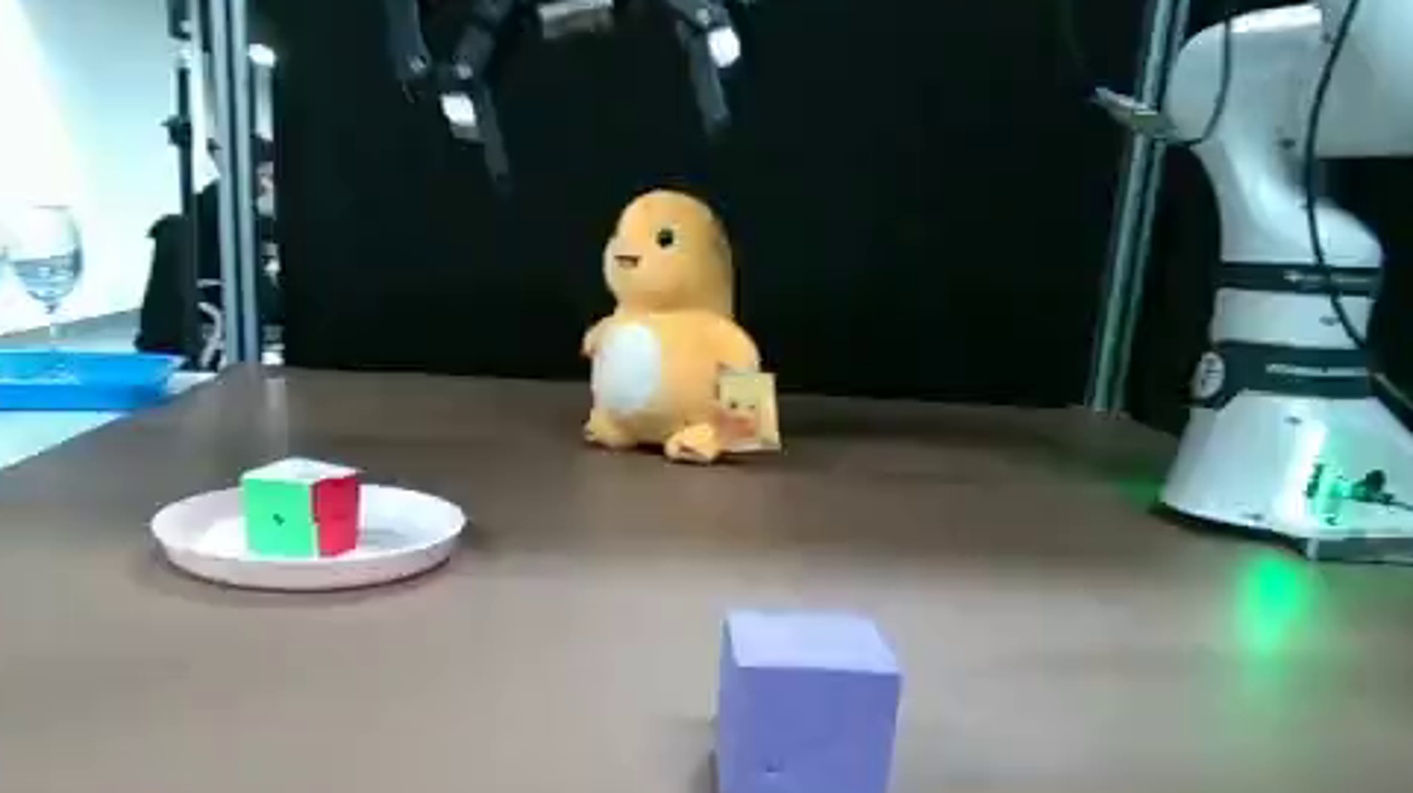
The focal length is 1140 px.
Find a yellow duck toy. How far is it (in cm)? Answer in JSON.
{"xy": [656, 356], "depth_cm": 101.9}
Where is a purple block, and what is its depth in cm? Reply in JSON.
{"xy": [809, 679], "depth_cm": 40.4}
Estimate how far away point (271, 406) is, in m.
1.202
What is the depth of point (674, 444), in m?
1.048
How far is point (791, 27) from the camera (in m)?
1.406
